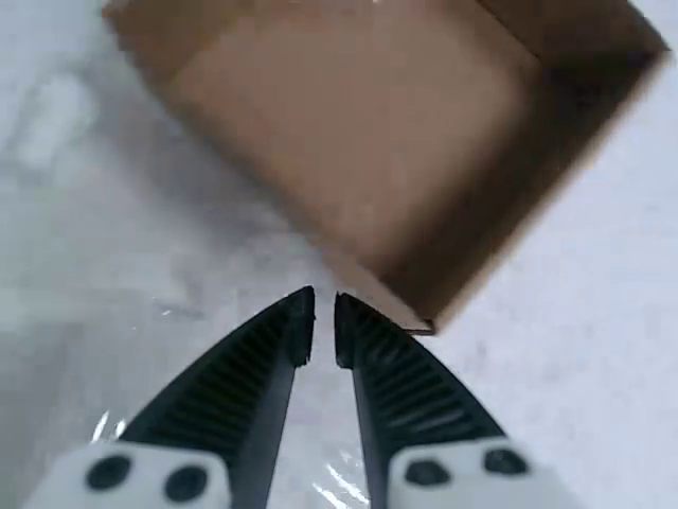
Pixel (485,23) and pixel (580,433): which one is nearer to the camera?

pixel (580,433)

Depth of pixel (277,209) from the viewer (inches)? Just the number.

9.0

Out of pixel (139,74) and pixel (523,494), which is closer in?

pixel (523,494)

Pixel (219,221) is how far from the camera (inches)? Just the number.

8.8

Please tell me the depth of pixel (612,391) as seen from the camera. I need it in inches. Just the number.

9.1

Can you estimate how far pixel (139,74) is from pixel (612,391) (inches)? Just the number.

10.9

